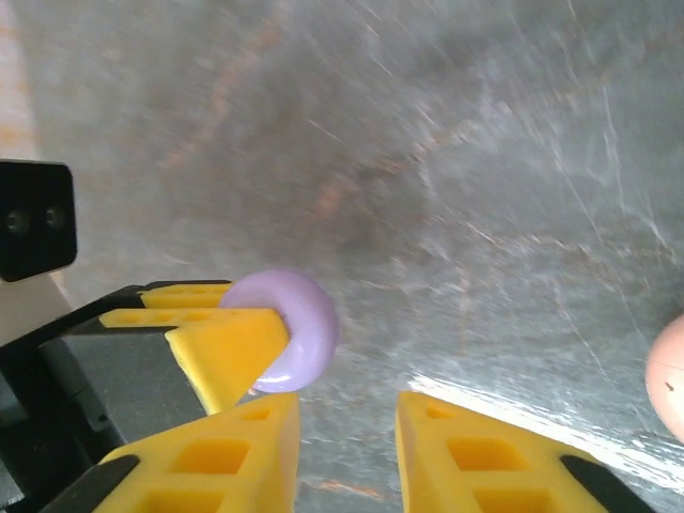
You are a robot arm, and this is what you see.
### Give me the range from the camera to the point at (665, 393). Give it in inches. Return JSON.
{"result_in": 4.7}

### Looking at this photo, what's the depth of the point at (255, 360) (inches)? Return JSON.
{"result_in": 5.6}

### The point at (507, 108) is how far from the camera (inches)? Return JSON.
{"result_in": 6.1}

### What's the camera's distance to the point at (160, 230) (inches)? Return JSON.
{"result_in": 14.2}

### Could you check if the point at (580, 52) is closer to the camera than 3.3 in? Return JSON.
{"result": false}

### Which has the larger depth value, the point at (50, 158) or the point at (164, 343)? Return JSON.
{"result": "point at (50, 158)"}

